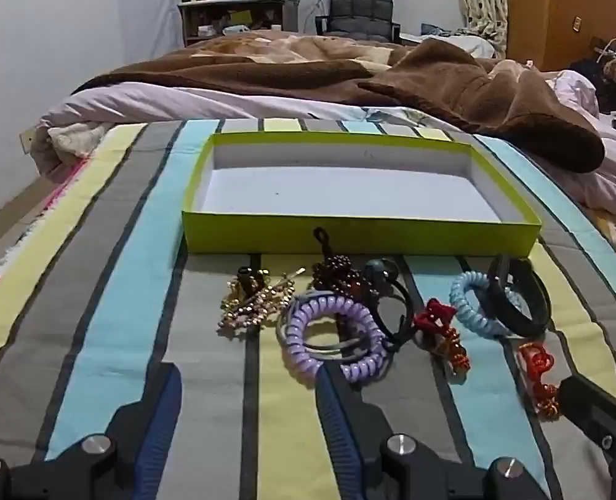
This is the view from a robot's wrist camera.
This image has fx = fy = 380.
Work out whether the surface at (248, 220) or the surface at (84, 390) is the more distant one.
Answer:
the surface at (248, 220)
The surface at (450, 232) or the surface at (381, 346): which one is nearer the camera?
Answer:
the surface at (381, 346)
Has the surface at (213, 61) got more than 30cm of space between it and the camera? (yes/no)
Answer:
yes
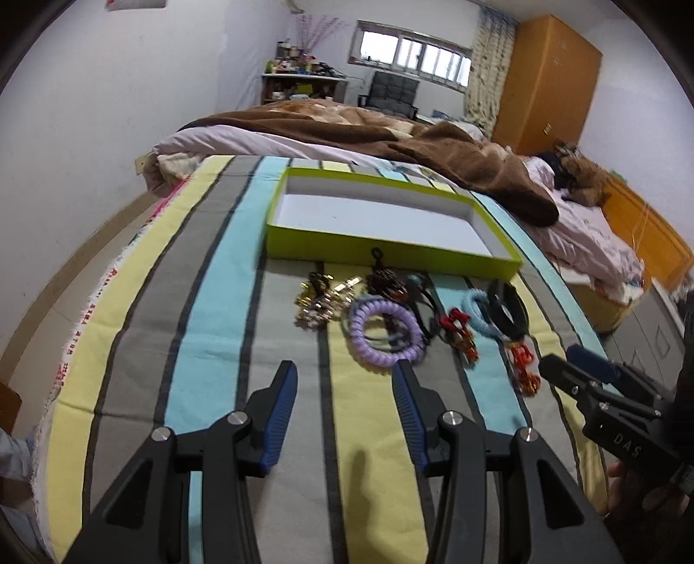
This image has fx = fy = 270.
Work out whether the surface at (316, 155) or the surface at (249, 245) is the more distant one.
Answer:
the surface at (316, 155)
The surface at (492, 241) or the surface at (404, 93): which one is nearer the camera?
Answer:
the surface at (492, 241)
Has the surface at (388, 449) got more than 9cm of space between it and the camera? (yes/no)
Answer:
yes
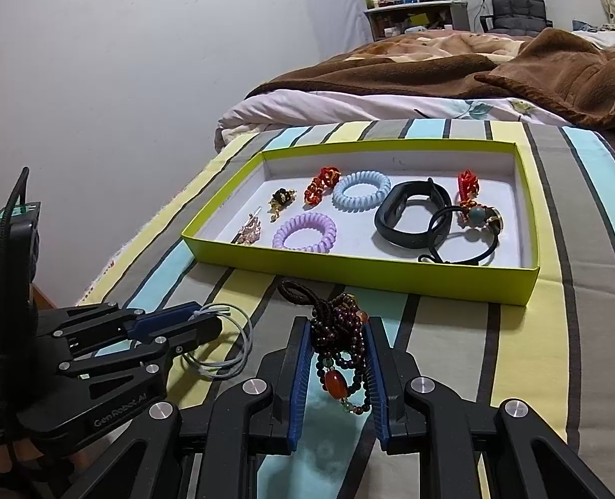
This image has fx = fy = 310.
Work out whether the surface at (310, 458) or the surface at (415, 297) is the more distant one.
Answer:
the surface at (415, 297)
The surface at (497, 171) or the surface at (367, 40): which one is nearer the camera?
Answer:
the surface at (497, 171)
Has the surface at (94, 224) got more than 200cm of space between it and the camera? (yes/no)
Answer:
no
